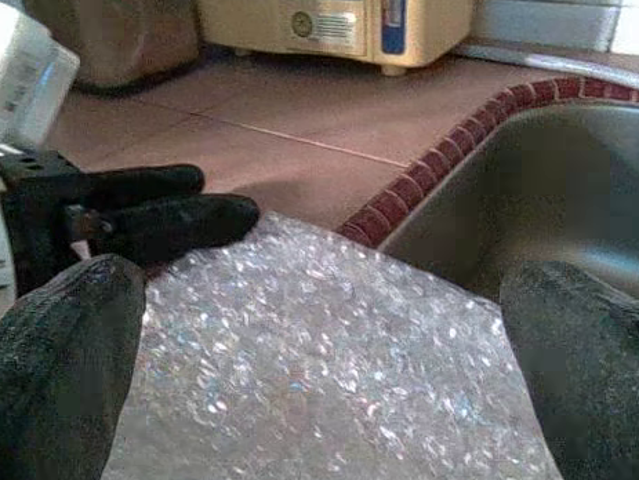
1. Compute the norm of the vector from point [472, 142] to the bubble wrap at [315, 399].
A: 12.0 cm B: 25.9 cm C: 56.2 cm D: 5.5 cm
B: 25.9 cm
2. Quick one: point [396, 160] nearer the lens than the bubble wrap at [315, 399]?
A: No B: Yes
A: No
3. Looking at this photo, is point [296, 134] or point [388, 366] farther from where the picture was taken?
A: point [296, 134] B: point [388, 366]
A: point [296, 134]
4. I'd like to know how much farther point [472, 142] is than point [153, 240] from where the camera is.
A: 48.8 cm B: 16.0 cm C: 28.0 cm
B: 16.0 cm
5. How far away does point [203, 320] sit from the point where this was shot?
A: 18.5 cm B: 33.0 cm
A: 18.5 cm
6. Determine whether point [232, 182] is positioned at a distance of less than 47 cm from the camera.
A: Yes B: No
A: Yes
